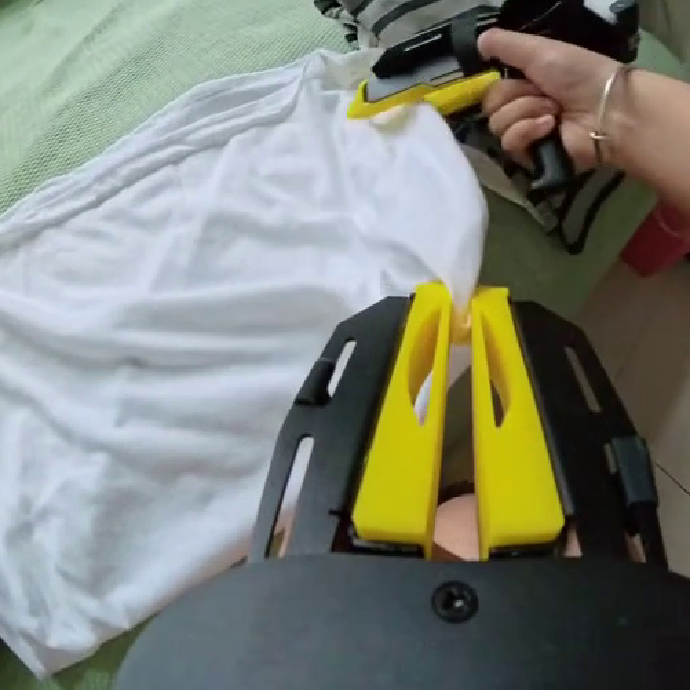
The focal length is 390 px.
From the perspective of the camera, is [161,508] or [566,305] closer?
[161,508]

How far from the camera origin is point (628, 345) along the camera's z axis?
70.9 cm

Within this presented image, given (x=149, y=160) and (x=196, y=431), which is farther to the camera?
(x=149, y=160)

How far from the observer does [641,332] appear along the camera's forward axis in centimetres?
72.0

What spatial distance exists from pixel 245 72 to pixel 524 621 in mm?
426

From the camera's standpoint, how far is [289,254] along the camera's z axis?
0.838ft

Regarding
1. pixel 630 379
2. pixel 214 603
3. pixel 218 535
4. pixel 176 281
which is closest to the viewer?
pixel 214 603

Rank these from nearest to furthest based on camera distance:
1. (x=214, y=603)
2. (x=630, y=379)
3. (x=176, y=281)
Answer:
(x=214, y=603), (x=176, y=281), (x=630, y=379)

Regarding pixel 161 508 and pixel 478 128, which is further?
pixel 478 128

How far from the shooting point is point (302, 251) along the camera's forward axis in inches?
10.07

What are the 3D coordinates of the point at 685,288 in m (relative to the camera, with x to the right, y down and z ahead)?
(0.911, -0.141, 0.760)

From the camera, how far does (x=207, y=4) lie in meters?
0.394

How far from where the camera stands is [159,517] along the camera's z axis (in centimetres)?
21.0

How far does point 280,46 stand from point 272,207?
0.229 m

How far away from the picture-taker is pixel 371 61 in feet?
0.906

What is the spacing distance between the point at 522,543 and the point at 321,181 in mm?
269

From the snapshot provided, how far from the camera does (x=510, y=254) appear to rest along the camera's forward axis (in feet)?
0.873

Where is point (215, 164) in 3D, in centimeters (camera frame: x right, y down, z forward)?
(-10.9, -13.6, 28.3)

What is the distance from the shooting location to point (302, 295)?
0.784 feet

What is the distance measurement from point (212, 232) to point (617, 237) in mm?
362

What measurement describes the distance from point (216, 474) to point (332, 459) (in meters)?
0.166

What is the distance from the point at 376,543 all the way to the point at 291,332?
0.596ft

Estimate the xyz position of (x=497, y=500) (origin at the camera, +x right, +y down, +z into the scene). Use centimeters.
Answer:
(2.7, 2.9, 6.4)
